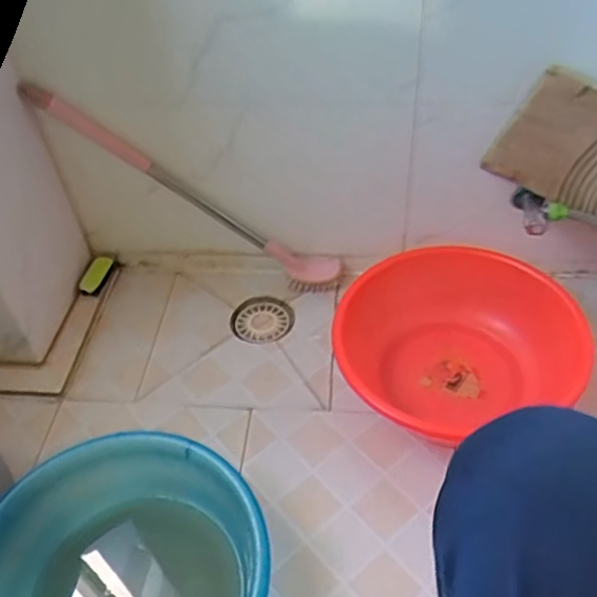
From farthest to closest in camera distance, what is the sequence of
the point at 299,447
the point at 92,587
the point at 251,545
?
the point at 92,587, the point at 299,447, the point at 251,545

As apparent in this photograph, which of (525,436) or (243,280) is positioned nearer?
(525,436)

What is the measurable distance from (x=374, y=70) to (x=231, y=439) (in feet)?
1.928

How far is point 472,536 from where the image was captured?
37.4cm

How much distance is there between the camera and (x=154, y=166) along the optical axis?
940 mm

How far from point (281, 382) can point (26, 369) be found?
392mm

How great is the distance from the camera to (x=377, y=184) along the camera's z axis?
1066 mm

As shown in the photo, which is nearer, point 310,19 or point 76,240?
point 310,19

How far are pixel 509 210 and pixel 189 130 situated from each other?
0.496 metres

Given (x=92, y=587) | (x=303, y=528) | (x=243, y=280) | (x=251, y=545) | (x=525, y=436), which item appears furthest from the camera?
(x=92, y=587)

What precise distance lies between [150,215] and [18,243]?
249mm

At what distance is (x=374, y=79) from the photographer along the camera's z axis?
947mm

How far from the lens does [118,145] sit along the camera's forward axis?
0.909 m

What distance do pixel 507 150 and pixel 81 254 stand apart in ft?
2.347

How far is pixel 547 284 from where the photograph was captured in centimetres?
89.5

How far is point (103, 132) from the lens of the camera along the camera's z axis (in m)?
0.898

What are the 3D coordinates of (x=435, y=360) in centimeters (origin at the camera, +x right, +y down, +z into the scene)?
(20.8, 9.4, 93.9)

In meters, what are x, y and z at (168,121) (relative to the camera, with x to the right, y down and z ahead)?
(-0.190, -0.260, 0.911)

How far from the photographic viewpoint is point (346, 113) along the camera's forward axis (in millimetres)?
1020

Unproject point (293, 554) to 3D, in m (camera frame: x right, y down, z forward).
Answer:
(-0.007, 0.318, 0.773)

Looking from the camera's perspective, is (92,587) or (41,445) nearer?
(41,445)

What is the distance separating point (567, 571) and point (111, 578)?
5.081ft

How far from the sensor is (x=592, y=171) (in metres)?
0.843
